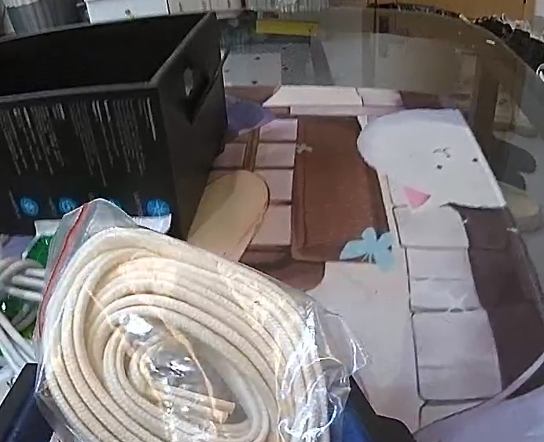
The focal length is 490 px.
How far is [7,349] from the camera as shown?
0.138 metres

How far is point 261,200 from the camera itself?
0.235 m

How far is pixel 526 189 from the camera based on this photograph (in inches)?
9.57

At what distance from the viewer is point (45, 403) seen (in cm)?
9.6

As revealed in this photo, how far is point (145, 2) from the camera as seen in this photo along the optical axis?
5.886ft

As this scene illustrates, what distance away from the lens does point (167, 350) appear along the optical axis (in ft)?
0.356

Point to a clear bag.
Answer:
[195,363]

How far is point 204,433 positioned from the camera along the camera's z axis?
9.8cm

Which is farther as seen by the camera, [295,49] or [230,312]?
[295,49]

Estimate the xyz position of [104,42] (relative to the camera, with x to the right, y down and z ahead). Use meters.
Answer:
(-0.098, -0.112, 0.270)

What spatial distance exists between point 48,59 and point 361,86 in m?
0.225

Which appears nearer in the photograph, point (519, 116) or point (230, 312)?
point (230, 312)

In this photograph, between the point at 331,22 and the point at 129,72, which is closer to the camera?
the point at 129,72

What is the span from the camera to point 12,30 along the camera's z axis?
2.026 m

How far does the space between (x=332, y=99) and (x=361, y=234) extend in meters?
0.148

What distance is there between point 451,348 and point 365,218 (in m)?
0.079

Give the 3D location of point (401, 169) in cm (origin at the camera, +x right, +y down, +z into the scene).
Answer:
(7.1, -2.8, 25.6)

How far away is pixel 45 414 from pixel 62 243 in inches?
2.05
